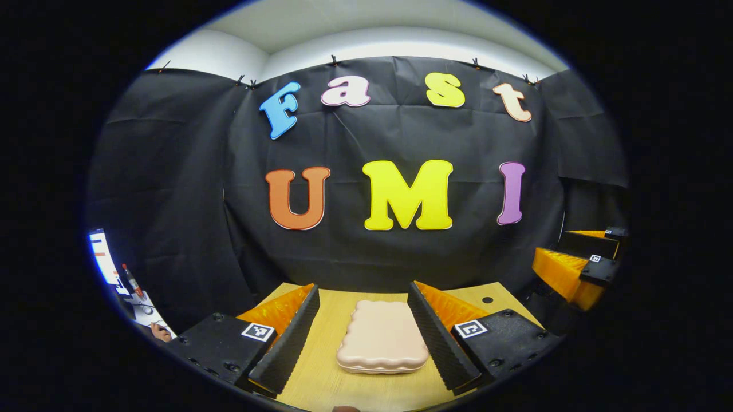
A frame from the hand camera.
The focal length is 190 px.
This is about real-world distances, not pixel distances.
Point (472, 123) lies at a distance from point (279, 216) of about 94.0 cm.
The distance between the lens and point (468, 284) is 65.6 cm.
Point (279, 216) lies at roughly 73.0 cm from the camera.
